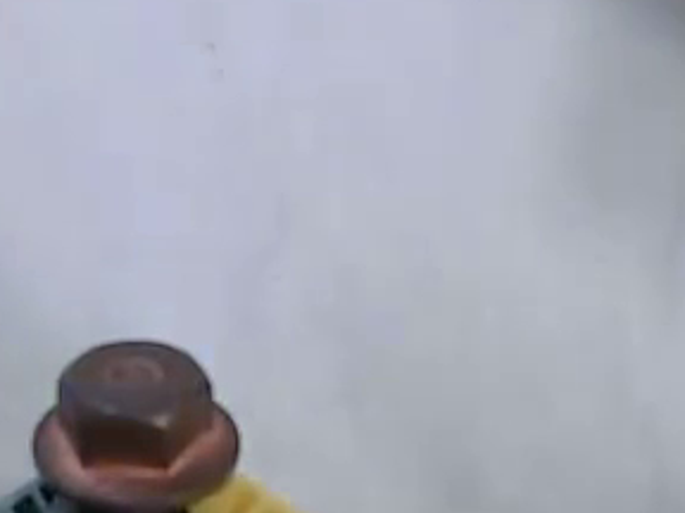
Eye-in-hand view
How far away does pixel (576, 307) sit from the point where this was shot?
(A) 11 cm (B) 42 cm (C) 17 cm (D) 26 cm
C
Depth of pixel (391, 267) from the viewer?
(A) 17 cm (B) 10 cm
A
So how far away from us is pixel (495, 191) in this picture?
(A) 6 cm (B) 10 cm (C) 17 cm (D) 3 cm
C
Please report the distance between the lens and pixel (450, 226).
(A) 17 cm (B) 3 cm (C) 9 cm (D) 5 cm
A
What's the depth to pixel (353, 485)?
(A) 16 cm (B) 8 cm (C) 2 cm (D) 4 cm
A
